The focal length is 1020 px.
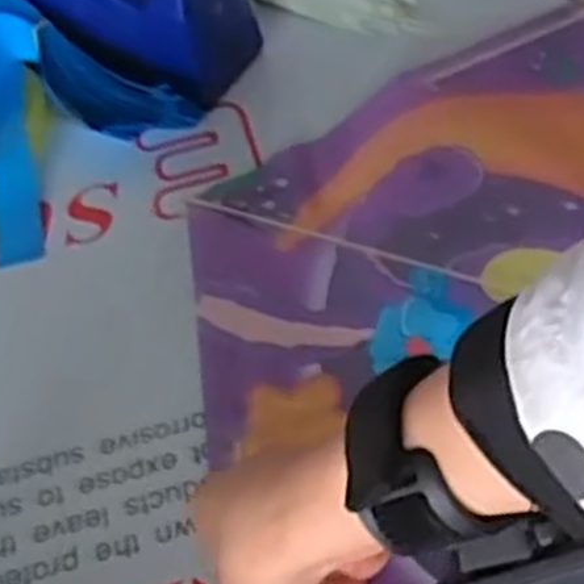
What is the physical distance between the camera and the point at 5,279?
1.971ft

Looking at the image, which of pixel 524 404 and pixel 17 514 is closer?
pixel 524 404

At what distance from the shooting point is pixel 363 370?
51.4cm

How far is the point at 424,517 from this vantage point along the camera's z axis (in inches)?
10.96

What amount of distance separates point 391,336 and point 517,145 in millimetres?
147

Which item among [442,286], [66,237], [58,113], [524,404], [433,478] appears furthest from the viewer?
[58,113]

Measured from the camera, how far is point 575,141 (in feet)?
1.909

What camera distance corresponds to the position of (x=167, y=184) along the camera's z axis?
2.048 feet

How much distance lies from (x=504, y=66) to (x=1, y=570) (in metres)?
0.416

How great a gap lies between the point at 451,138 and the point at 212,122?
15.7 cm

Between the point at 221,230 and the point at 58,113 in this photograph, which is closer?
the point at 221,230

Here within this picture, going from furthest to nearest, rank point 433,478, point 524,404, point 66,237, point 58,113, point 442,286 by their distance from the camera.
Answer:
point 58,113 → point 66,237 → point 442,286 → point 433,478 → point 524,404

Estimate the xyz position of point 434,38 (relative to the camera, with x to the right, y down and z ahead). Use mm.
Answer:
(97, -171, 691)

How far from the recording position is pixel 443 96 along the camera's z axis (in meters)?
0.621

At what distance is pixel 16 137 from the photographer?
651 mm

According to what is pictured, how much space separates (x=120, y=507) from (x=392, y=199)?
22.4cm

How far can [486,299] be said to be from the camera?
525 millimetres

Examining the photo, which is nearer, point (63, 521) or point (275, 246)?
point (63, 521)

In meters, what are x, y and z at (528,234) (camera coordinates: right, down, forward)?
(0.128, -0.031, 0.547)

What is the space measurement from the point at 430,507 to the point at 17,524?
0.269m

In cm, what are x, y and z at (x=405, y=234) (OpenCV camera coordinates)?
(6.3, -3.1, 56.0)

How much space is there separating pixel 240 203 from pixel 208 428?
150 mm

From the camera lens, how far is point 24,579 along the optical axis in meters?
0.463
